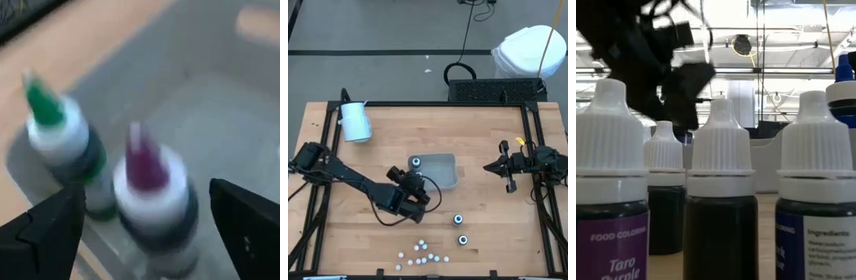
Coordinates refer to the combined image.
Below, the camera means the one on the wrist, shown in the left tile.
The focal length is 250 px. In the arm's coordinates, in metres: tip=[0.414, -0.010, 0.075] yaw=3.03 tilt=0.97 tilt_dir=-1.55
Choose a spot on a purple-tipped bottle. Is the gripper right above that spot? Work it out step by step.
Purple-tipped bottle: pixel (155, 191)
Spot straight below the gripper: (145, 186)
Error right in the image ~ 0.005 m
Error up in the image ~ -0.010 m
Image right, in the arm's axes = (cos(yaw), sin(yaw)) = (cos(3.03), sin(3.03)) = (-0.994, 0.111)
Image up, in the arm's axes = (-sin(yaw), cos(yaw)) = (-0.111, -0.994)
Move = error right * image right + error up * image up = 0.005 * (-0.994, 0.111) + (-0.010) * (-0.111, -0.994) = (-0.004, 0.010) m
New position = tip + move = (0.414, -0.010) + (-0.004, 0.010) = (0.410, 0.000) m
Length of the move = sqrt((-0.004)**2 + 0.010**2) = 0.011 m
Lined up (within 0.02 m)? 0.011 < 0.02, so yes
